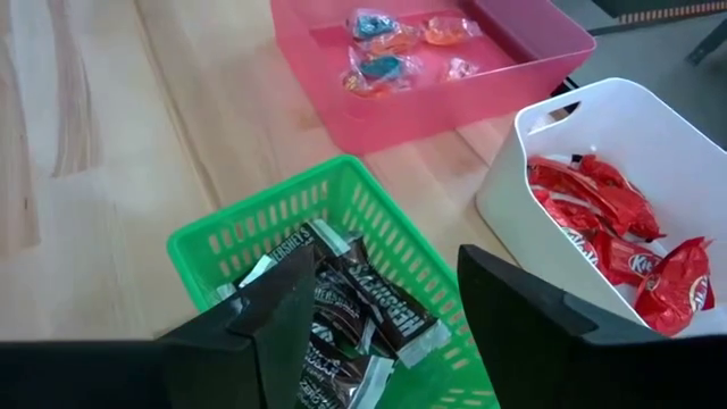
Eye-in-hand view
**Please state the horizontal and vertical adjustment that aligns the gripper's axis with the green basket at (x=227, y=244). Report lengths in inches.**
You'd move 3.3 in left and 1.4 in down.

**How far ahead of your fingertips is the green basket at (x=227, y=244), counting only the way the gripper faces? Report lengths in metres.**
I'd say 0.085 m.

